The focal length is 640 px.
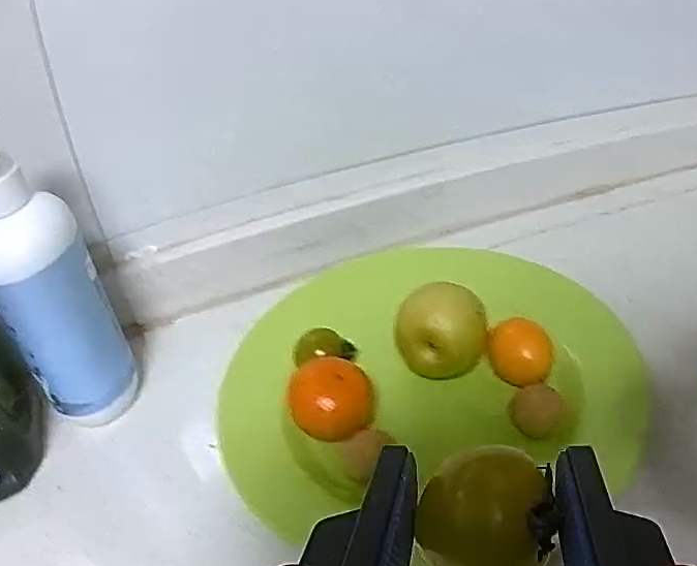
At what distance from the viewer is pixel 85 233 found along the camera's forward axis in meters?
0.382

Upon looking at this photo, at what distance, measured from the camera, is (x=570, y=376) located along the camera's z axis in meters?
0.314

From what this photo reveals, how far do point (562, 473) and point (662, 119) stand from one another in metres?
0.443

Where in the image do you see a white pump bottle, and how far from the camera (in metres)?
(54, 284), 0.292 metres

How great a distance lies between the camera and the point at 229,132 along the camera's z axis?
377 mm

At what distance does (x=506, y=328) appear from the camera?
0.316 metres

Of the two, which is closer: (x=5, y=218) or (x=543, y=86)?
(x=5, y=218)

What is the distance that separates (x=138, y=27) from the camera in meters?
0.322

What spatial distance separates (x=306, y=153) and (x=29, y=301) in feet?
0.643

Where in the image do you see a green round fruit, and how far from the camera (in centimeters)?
(483,524), 10.2 centimeters

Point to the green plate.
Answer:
[597, 325]

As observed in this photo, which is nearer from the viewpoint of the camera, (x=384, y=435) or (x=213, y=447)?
(x=384, y=435)

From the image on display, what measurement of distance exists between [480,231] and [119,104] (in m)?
0.260

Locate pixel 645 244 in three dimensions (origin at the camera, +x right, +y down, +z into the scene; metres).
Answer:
(0.207, -0.029, 0.411)

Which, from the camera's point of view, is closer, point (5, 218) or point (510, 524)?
point (510, 524)

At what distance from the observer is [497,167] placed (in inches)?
16.99

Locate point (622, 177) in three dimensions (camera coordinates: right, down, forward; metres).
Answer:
(0.216, -0.087, 0.468)

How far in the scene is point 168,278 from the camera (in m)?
0.403

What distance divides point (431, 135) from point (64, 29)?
24.7cm

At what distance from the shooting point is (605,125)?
17.67 inches
